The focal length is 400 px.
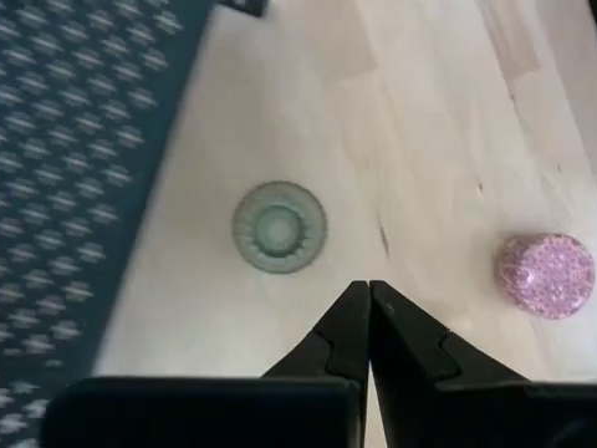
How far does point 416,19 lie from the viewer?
30.7 centimetres

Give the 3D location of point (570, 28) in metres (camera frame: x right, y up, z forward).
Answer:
(0.228, 0.165, 0.321)

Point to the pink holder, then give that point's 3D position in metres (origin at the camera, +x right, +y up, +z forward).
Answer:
(547, 274), at (0.185, -0.038, 0.285)

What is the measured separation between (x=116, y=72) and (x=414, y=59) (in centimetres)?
22.7

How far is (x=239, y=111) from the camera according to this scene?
301 mm

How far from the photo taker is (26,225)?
0.16 meters

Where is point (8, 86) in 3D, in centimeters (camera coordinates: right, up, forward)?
(-11.2, 5.3, 16.3)

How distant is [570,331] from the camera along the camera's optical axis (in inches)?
12.50

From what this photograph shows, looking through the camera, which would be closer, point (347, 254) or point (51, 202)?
point (51, 202)

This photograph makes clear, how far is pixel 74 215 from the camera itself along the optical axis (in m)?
0.16

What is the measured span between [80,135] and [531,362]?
0.35 meters

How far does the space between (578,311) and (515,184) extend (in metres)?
0.12

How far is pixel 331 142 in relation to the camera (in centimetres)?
30.4

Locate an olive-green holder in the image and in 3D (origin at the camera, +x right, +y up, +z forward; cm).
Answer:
(281, 224), at (-1.2, -0.1, 30.2)

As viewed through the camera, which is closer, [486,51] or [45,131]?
[45,131]

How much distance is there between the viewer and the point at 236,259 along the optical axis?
0.988 ft

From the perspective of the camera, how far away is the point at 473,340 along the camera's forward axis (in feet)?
1.02

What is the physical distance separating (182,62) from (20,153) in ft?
0.23

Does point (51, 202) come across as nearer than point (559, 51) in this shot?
Yes
